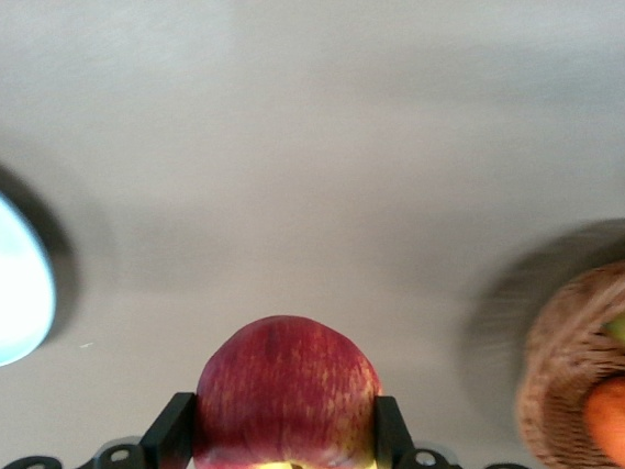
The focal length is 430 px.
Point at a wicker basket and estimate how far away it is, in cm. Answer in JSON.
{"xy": [567, 376], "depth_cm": 37.5}
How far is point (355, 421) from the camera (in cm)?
13.8
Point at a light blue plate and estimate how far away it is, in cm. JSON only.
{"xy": [6, 288], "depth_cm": 35.9}
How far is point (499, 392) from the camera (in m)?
0.406
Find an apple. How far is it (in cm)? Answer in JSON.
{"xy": [287, 392], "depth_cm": 13.6}
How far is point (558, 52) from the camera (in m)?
0.274
